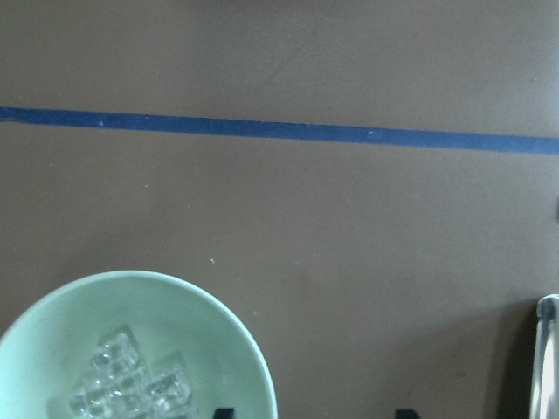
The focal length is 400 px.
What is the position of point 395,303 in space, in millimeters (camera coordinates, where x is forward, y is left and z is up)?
(238, -68, -56)

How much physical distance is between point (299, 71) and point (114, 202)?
0.453ft

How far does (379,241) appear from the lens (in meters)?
0.241

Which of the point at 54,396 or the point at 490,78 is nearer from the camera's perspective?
the point at 54,396

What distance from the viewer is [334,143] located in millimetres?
246

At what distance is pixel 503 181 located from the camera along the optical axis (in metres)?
0.245

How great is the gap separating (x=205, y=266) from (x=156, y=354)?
0.055 meters

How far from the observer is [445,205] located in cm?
24.4

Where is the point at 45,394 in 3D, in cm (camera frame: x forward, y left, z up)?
(21.4, 12.5, -10.0)

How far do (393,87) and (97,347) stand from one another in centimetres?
23.0

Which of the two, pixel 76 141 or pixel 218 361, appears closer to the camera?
pixel 218 361

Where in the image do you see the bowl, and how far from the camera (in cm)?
(202, 332), 22.3 cm

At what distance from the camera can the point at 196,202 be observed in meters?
0.243

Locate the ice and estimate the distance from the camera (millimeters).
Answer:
[132,388], 223 millimeters

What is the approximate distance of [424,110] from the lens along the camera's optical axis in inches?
9.78

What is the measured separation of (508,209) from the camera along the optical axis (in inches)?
9.59

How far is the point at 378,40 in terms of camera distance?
0.252 meters

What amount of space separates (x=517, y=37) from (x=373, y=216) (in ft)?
0.482
